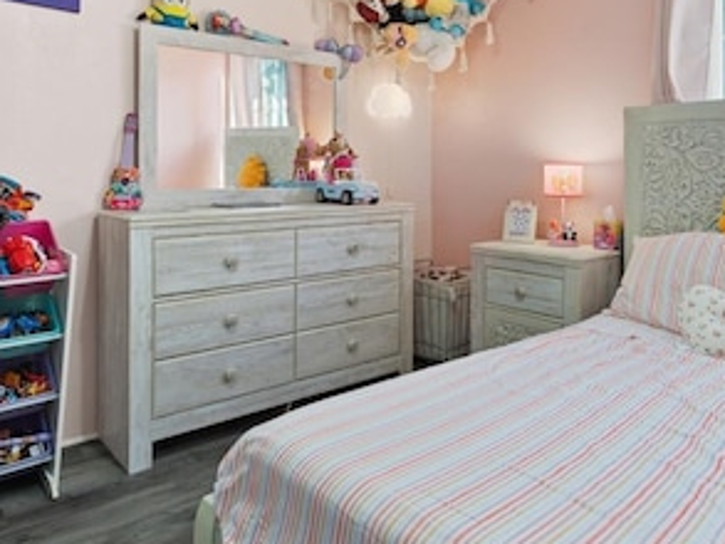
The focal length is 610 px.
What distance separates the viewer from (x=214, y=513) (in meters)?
1.48

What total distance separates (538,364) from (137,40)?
2.21 meters

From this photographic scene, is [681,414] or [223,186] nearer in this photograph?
[681,414]

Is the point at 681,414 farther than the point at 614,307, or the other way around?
the point at 614,307

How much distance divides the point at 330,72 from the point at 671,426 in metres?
2.57

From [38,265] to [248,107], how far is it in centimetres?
120

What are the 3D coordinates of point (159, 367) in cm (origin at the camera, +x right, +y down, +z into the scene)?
(-78, 34, 260)

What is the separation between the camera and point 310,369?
303cm

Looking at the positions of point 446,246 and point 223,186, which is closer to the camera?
point 223,186

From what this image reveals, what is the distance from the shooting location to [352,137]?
3.51 meters

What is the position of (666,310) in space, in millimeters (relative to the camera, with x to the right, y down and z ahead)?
(1090, 125, 2096)

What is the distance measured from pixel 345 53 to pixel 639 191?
1.75 metres

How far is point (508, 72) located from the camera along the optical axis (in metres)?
3.29

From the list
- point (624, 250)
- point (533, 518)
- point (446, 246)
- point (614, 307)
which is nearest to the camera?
point (533, 518)

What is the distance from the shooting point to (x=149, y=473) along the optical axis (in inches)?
103

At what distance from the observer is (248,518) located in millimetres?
1381

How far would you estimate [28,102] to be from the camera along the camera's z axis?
2568 mm

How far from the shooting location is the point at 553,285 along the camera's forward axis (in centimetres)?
267

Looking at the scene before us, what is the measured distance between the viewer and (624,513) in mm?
1034

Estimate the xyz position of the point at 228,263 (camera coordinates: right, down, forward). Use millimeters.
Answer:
(-545, -65, 2695)

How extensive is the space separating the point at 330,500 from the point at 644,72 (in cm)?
244

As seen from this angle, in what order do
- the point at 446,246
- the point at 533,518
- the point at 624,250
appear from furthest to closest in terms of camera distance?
the point at 446,246
the point at 624,250
the point at 533,518

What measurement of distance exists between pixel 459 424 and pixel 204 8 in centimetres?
242
